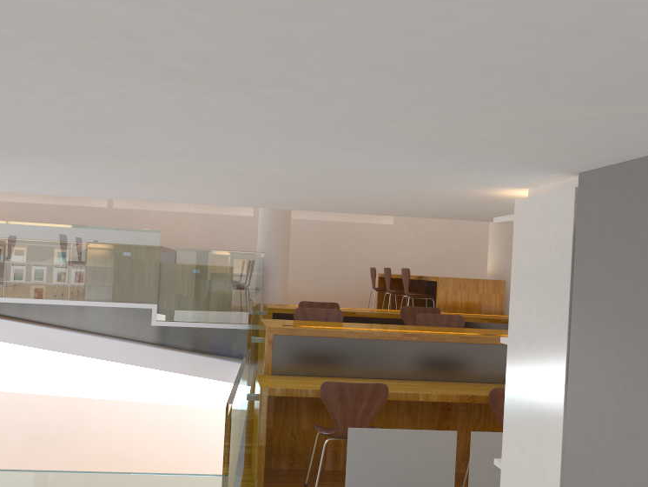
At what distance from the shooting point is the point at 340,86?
101cm

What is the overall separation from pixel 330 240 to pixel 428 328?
6323mm

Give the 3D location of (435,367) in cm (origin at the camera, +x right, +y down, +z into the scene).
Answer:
(75, 83, 517)

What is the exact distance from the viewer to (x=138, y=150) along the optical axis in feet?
5.48

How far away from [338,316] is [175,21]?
5.27 m

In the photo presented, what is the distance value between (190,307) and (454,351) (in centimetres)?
361

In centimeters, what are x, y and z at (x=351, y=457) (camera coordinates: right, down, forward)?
(11, 88, 313)

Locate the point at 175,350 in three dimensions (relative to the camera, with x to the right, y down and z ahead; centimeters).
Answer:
(-157, 112, 804)

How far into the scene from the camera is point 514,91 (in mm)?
993

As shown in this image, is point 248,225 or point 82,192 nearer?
point 82,192

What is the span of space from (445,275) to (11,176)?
33.7ft

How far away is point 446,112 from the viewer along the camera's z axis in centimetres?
114

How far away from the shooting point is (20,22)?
2.60 ft

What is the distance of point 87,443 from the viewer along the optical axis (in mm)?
11389

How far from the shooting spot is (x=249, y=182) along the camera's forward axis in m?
2.21

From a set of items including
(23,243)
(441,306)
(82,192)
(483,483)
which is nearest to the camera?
(82,192)

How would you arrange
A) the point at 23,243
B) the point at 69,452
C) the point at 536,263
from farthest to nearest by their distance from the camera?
the point at 69,452 > the point at 23,243 > the point at 536,263

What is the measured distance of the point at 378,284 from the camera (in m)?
11.5

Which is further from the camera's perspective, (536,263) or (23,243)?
(23,243)

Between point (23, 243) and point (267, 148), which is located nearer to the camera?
point (267, 148)

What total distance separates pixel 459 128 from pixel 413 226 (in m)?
11.0

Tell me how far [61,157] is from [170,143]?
0.45m

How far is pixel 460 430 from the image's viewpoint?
5.13m
